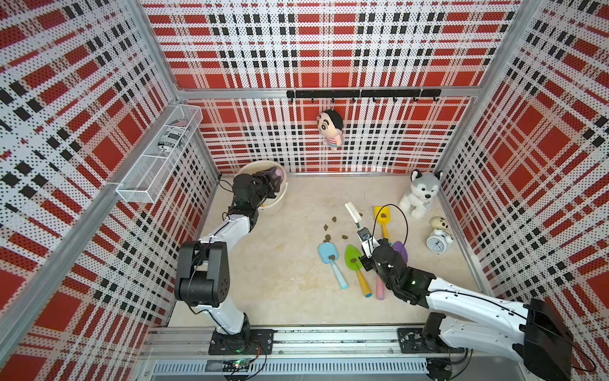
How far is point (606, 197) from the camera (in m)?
0.540
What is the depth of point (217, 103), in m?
0.961
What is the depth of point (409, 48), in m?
0.809
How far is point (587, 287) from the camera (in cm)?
58.0
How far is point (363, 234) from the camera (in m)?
0.675
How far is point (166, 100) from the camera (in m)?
0.878
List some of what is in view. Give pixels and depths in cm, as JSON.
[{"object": "can on shelf", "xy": [173, 135], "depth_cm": 79.0}, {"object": "skull alarm clock", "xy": [437, 242], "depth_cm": 91.8}, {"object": "green pointed trowel yellow handle", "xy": [352, 258], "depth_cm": 93.5}, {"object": "cartoon boy plush doll", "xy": [330, 123], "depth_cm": 92.1}, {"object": "black hook rail", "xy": [311, 94], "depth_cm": 89.9}, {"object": "purple pointed trowel", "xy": [398, 246], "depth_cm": 96.7}]
